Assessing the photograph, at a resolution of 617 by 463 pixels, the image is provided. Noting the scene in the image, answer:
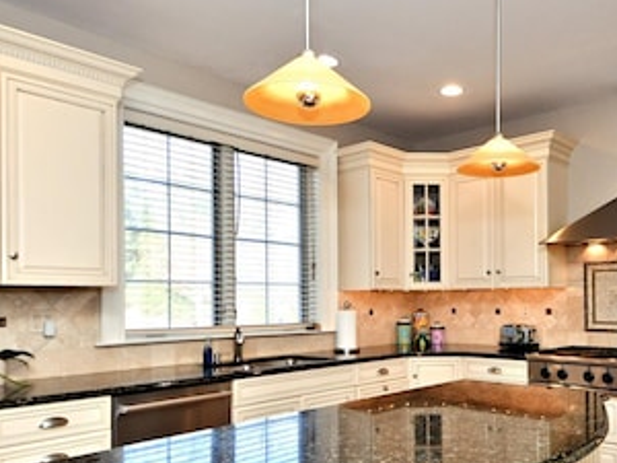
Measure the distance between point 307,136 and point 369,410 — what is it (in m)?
2.75

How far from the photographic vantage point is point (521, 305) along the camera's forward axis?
440cm

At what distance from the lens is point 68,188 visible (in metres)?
3.08

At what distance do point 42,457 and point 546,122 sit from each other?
3.87m

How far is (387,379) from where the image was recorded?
3.98 meters

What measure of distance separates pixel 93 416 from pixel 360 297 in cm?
241

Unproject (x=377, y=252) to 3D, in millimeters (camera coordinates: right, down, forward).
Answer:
(532, 161, 4416)

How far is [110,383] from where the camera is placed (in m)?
2.90

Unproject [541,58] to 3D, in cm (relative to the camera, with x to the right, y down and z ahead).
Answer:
(138, -102, 344)

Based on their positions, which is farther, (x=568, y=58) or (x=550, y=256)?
(x=550, y=256)

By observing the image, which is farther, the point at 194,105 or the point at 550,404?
the point at 194,105

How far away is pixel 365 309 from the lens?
4698 mm

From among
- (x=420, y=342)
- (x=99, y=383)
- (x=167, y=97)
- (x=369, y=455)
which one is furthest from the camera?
(x=420, y=342)

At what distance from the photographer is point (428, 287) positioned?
4.53m

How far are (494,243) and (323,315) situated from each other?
138 centimetres

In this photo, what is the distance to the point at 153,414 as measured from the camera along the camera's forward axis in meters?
2.85

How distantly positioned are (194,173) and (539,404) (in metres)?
2.67

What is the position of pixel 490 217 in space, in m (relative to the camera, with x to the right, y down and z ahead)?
(1.37, -0.11, 4.32)

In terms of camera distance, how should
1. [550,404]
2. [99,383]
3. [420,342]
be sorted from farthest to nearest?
[420,342], [99,383], [550,404]

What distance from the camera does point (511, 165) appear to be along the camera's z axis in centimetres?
236

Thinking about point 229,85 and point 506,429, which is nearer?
point 506,429

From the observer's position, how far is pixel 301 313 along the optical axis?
4389 mm

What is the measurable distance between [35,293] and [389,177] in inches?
96.9
